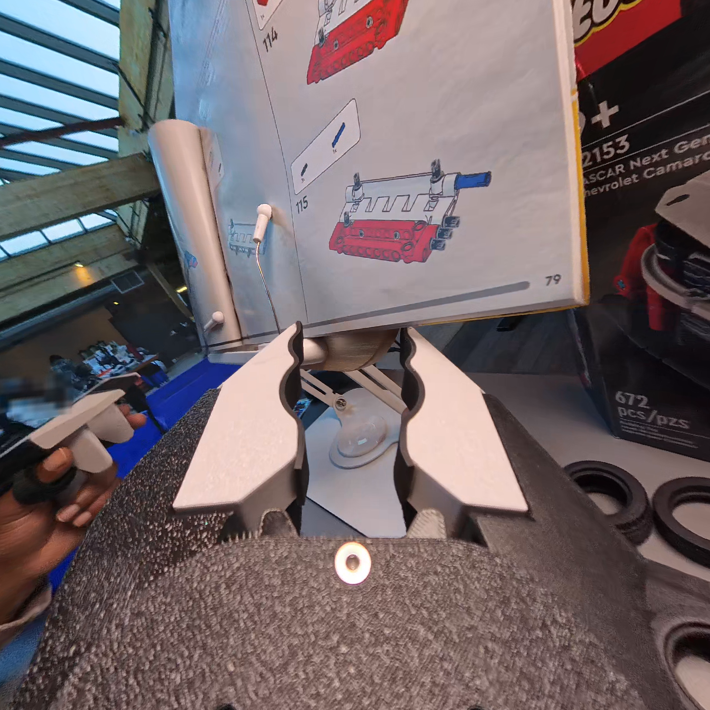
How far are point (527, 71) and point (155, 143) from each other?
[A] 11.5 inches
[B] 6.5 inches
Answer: [A] 11.5 inches
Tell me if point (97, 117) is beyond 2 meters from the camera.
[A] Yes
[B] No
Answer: [A] Yes
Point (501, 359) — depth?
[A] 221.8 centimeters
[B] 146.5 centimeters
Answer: [B] 146.5 centimeters
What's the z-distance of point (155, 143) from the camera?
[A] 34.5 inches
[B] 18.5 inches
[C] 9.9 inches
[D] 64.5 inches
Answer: [C] 9.9 inches
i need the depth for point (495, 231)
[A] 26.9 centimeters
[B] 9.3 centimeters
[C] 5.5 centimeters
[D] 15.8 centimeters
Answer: [B] 9.3 centimeters
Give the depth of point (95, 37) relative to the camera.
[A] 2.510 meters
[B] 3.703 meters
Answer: [B] 3.703 meters
